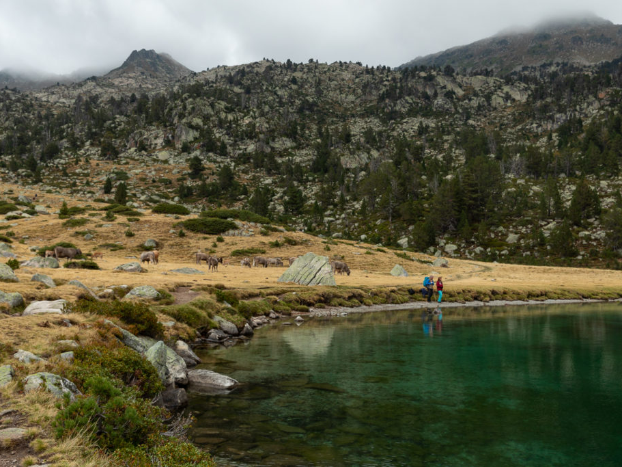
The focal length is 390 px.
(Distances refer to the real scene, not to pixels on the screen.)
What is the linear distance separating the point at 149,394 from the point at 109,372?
1.61 meters

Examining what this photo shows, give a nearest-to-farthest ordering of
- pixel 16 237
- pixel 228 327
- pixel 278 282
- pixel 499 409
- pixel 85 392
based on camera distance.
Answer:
pixel 85 392
pixel 499 409
pixel 228 327
pixel 278 282
pixel 16 237

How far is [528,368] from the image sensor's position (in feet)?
63.6

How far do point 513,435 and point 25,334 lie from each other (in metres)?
16.7

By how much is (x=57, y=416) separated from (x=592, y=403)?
57.7 ft

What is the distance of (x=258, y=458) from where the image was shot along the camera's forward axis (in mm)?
10061

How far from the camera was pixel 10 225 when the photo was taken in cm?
6469

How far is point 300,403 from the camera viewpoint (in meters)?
14.2

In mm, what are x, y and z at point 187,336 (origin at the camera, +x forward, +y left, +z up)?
(22252, 7172, -5949)

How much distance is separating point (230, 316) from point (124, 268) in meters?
19.0

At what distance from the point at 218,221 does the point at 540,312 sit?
51311 mm

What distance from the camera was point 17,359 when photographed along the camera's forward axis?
11.4m

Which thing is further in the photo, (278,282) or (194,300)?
(278,282)

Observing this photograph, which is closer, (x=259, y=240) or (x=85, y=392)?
(x=85, y=392)

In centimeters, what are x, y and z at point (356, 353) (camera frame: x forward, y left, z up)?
(2190, -254, -678)

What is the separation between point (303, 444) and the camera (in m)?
11.0

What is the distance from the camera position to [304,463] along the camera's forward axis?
9878 mm

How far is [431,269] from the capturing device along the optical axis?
63.6 m

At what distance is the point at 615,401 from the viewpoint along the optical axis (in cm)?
1508

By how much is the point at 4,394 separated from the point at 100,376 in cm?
209

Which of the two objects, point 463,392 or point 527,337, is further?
point 527,337

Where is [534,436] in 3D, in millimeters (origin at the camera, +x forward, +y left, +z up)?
(11897, -6809, -6196)

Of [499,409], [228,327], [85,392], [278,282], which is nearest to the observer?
[85,392]
